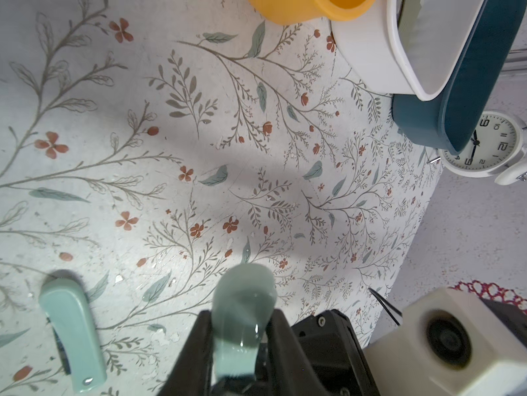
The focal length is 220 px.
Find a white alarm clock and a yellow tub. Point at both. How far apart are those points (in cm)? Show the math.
White alarm clock: pixel (492, 154), depth ≈ 39.2 cm
Yellow tub: pixel (301, 14), depth ≈ 14.4 cm
Offset in the image plane ≈ 40.4 cm
Depth offset = 39.2 - 14.4 = 24.8 cm
Straight-line distance = √(offset in the image plane² + depth offset²) = √(40.4² + 24.8²) = 47.4 cm
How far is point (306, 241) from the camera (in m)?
0.290
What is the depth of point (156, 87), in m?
0.149
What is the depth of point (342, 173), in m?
0.293
